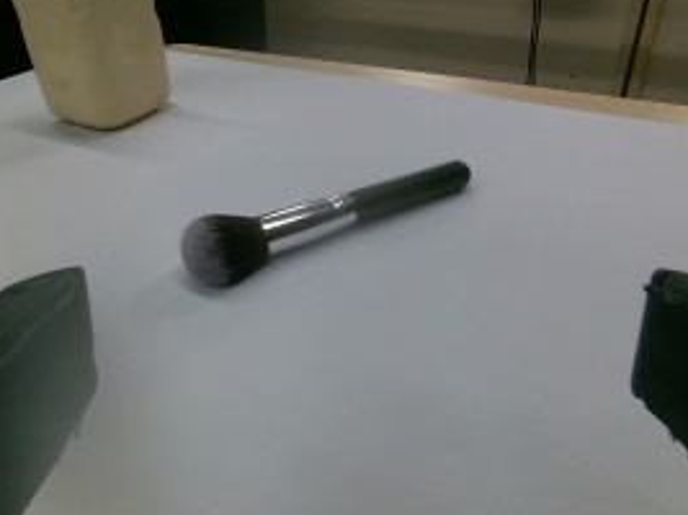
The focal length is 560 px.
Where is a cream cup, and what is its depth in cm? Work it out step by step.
Pixel: (88, 42)
Opposite edges: (32, 58), (160, 32)
Size in pixels = √((160 − 32)² + (58 − 32)²) = 131 px
Physical size ≈ 9.7 cm
Distance = focal length × physical size / size in pixels = 560 × 9.7 / 131 = 41.5 cm
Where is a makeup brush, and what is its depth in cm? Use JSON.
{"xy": [320, 220], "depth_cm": 27.9}
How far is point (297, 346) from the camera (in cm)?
22.5
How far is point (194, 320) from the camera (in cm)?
24.2
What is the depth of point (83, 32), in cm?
38.7
